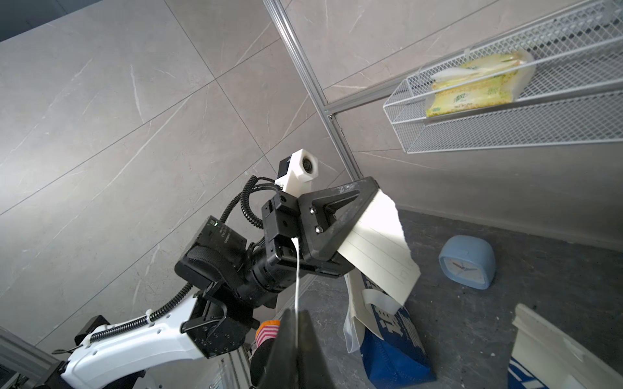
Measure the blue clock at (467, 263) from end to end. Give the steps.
Actual span ≈ 10.4 cm
Edges: (460, 283), (476, 238)
Apparent span = √((476 − 460)² + (283 − 238)²) = 48 px
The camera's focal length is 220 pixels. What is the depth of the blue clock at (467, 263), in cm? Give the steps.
Distance from the camera = focal length × actual span ÷ apparent span = 220 × 10.4 ÷ 48 = 47.7 cm
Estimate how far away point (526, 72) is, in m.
0.312
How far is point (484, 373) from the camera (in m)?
0.390
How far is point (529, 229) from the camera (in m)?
0.536
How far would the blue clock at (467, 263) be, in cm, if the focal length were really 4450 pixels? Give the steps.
Distance from the camera = focal length × actual span ÷ apparent span = 4450 × 10.4 ÷ 48 = 964.2 cm
